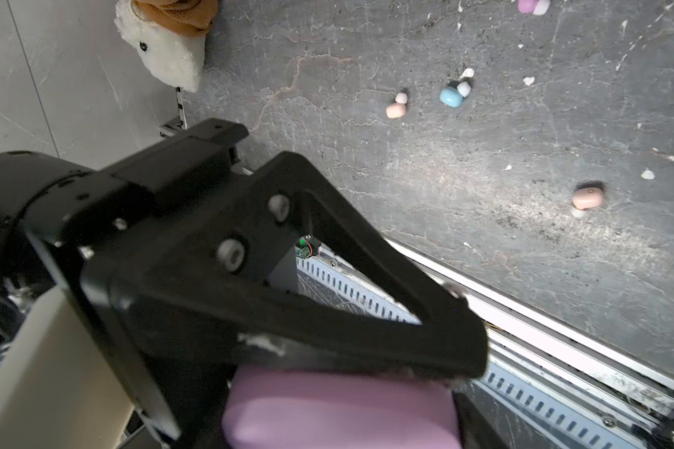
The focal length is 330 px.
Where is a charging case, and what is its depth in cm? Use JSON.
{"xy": [344, 433], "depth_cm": 7.5}
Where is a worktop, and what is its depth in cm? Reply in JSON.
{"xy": [451, 166], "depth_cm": 34.8}
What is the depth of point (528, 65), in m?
0.28
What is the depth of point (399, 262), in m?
0.09
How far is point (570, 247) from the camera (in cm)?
30.8
